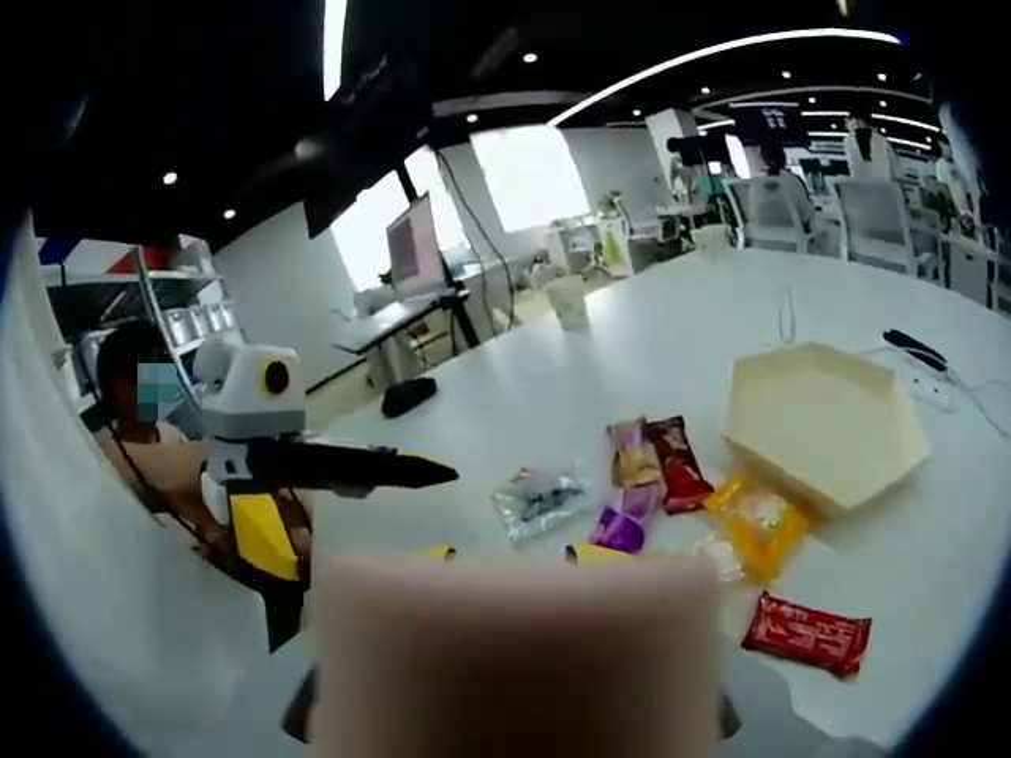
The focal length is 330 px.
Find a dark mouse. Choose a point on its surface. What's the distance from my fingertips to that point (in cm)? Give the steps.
Where the fingertips would meet: pixel (539, 527), depth ≈ 12.8 cm
Dark mouse: pixel (409, 394), depth ≈ 51.4 cm
Forward = object depth - fingertip depth = 51.4 - 12.8 = 38.6 cm
Right of the fingertips ≈ -17.4 cm
Down from the fingertips ≈ -5.1 cm
Total distance = √(forward² + right² + down²) = √(38.6² + (-17.4)² + (-5.1)²) = 42.6 cm
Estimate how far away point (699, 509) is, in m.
0.197
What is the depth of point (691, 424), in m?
0.276
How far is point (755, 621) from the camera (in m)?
0.110
